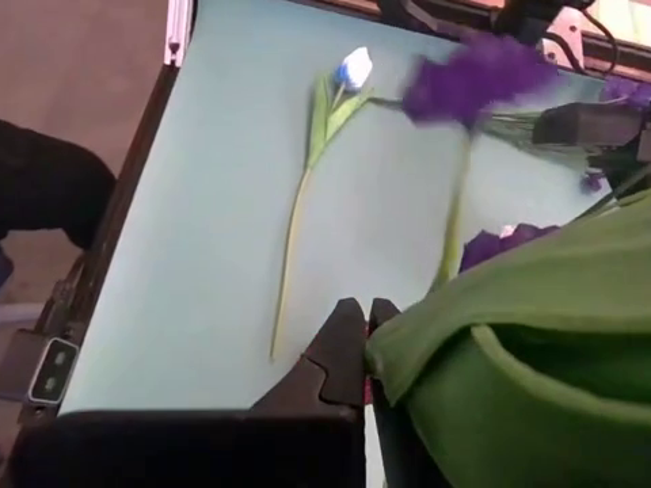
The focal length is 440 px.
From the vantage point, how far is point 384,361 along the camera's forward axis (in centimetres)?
7.8

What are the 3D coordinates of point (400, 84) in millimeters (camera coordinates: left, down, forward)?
(-84, -178, 489)

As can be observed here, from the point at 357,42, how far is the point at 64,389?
1.456 feet

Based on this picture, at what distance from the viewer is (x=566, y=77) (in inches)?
20.32

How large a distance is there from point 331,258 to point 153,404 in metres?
0.19

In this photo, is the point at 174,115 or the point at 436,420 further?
the point at 174,115

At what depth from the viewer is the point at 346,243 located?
1.361 feet

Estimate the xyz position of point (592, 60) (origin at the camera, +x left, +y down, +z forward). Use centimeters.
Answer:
(-32.6, -22.5, 53.3)

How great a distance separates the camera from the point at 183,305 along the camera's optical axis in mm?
370

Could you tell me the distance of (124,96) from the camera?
1444mm

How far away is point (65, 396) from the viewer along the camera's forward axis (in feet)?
1.08

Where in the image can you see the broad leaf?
(592, 366)

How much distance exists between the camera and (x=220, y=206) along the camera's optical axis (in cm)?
40.8

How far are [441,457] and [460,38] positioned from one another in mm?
551

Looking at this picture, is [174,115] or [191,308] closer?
[191,308]

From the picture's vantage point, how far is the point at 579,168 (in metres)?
0.49
